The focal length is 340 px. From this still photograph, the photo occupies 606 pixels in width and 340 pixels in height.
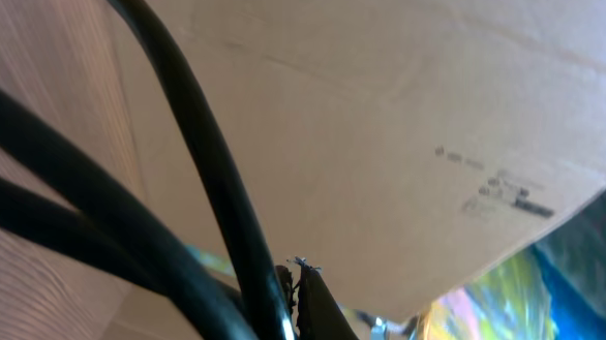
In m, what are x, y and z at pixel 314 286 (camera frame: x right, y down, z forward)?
(0.003, 0.027, 0.079)

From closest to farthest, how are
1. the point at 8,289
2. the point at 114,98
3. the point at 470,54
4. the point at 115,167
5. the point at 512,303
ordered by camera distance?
the point at 470,54, the point at 8,289, the point at 114,98, the point at 115,167, the point at 512,303

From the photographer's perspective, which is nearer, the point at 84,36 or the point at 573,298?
the point at 84,36

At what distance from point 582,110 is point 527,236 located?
0.265 m

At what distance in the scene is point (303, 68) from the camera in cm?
45.2

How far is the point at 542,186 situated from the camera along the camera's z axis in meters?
0.491

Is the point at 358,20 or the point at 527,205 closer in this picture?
the point at 358,20

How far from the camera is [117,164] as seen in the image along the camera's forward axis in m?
0.624

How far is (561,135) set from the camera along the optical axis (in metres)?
0.424

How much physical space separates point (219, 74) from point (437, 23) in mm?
301

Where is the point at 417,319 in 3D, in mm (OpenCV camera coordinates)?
(349, 459, 1033)

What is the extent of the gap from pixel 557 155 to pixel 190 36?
0.523 meters

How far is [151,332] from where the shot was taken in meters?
0.858

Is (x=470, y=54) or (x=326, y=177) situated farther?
(x=326, y=177)

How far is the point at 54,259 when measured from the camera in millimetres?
535

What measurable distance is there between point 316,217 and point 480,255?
0.321 m

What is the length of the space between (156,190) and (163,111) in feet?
0.877

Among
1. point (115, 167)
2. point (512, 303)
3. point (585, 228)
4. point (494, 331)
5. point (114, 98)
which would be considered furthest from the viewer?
point (585, 228)

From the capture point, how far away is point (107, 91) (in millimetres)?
518

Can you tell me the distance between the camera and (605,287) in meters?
1.234

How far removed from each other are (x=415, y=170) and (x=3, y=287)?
608 millimetres

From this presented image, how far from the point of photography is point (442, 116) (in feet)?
1.476

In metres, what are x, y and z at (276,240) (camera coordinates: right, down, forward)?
(-0.062, 0.165, 0.794)
